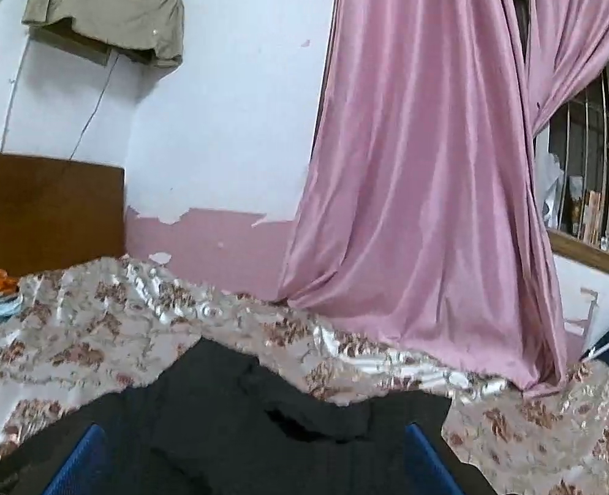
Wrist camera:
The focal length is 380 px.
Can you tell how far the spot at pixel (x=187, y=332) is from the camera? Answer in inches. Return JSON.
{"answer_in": 33.3}
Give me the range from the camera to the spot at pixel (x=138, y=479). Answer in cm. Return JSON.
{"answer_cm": 31.8}
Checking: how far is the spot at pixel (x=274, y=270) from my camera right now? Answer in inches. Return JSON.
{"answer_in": 58.7}
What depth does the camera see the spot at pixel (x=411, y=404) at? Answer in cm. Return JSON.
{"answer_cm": 56.5}
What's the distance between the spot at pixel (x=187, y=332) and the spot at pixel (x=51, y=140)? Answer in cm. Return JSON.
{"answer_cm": 104.5}
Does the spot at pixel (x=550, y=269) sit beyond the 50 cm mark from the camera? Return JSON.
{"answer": true}
